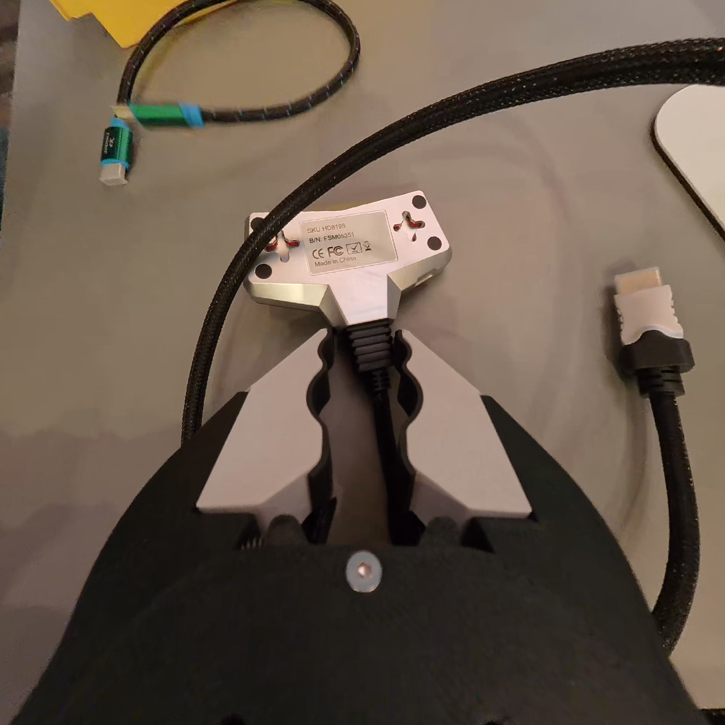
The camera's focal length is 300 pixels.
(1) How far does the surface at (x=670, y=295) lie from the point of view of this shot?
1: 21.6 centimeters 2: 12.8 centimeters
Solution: 2
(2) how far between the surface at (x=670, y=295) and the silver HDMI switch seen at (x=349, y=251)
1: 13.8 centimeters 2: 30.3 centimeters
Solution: 1
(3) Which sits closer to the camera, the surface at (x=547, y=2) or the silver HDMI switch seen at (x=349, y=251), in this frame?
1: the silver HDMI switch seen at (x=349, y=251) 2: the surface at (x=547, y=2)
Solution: 1
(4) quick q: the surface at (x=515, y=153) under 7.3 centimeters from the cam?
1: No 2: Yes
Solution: 1
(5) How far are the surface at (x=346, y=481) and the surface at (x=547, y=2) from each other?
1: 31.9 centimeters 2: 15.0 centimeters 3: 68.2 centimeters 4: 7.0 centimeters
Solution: 1
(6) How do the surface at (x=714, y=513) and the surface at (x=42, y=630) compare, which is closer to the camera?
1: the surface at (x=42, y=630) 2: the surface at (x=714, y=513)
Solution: 2
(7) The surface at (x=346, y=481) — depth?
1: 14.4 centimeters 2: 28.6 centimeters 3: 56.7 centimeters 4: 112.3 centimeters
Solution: 1
